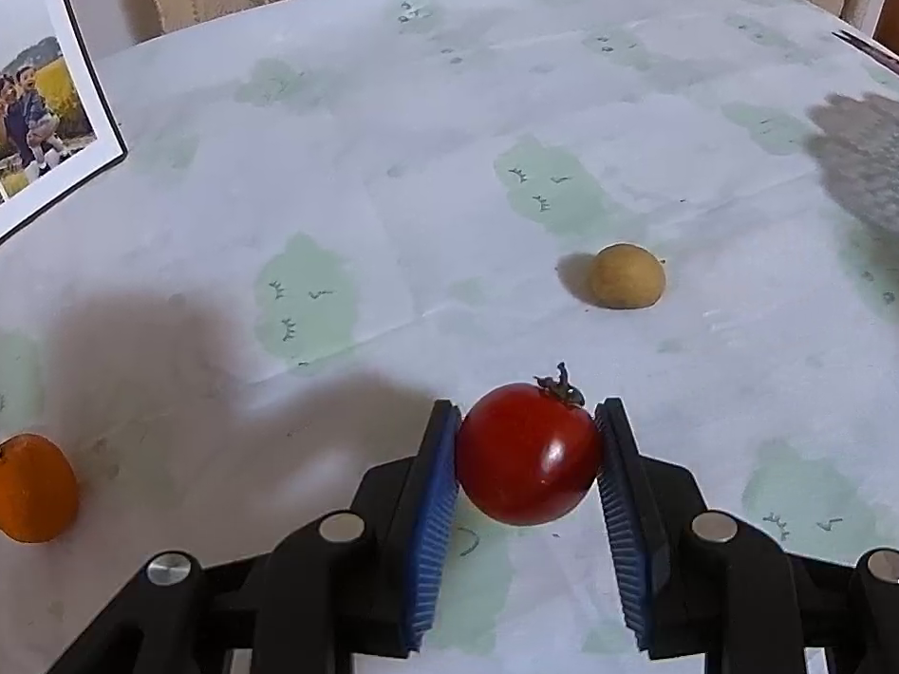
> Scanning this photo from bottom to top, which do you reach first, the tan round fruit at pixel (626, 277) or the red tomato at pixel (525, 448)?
the red tomato
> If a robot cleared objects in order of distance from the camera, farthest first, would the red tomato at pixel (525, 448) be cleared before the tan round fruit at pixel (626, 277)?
no
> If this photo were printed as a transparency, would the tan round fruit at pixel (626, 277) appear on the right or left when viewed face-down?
left
